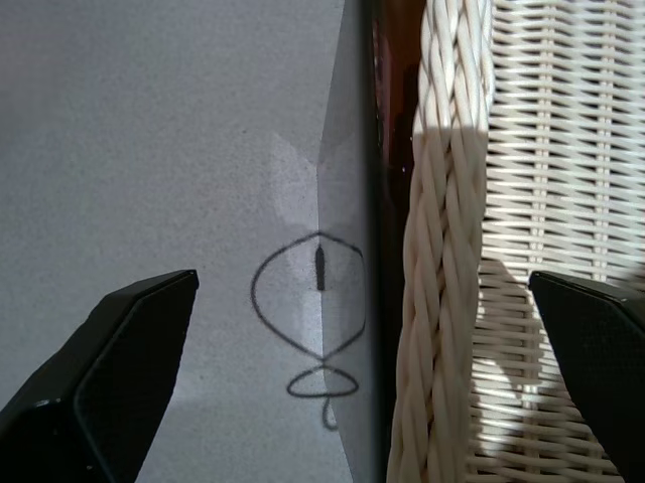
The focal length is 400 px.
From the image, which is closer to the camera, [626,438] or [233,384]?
[626,438]

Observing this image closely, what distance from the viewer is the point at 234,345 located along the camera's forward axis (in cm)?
51.4

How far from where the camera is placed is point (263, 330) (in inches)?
20.09

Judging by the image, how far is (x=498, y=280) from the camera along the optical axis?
146 mm

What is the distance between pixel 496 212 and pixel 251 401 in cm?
44.5

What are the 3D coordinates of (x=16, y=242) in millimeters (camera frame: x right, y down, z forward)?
(-435, -4, 561)

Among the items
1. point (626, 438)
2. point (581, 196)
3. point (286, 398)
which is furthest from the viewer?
point (286, 398)

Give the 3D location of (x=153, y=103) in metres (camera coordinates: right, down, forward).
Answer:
(-0.234, -0.200, 0.554)

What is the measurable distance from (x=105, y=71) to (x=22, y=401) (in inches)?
25.06

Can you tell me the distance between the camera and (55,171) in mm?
565

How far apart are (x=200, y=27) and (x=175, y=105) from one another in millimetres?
117

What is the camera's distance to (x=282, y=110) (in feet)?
1.74

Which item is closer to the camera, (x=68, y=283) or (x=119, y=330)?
(x=119, y=330)

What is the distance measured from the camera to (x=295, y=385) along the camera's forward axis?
0.50 metres

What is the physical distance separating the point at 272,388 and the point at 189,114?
388 millimetres

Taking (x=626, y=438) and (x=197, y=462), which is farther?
(x=197, y=462)

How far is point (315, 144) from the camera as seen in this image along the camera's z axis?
52.0cm

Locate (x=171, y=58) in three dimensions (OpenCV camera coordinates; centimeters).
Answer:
(-20.9, -26.5, 55.6)

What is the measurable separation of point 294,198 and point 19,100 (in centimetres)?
44.9

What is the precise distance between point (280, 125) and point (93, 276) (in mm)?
331

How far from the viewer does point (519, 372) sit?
0.469 ft

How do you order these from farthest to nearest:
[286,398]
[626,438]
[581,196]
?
[286,398]
[581,196]
[626,438]

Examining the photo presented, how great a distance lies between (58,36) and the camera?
0.58 metres
